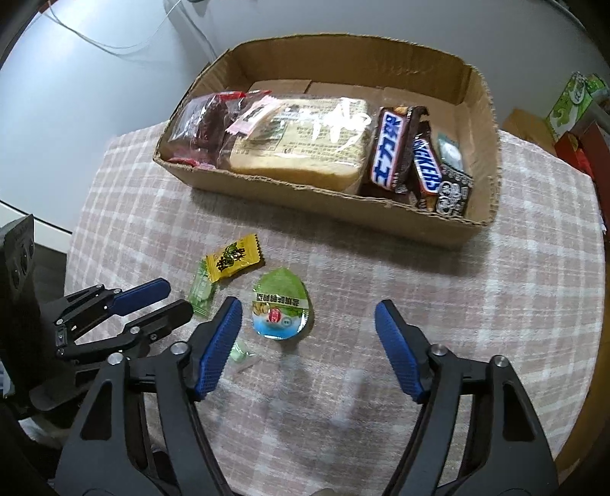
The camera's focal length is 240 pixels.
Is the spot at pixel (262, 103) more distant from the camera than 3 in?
yes
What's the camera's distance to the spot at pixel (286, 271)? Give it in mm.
roughly 168 mm
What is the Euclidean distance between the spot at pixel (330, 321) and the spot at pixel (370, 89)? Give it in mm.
roughly 223 mm
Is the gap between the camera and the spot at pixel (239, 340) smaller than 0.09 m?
no
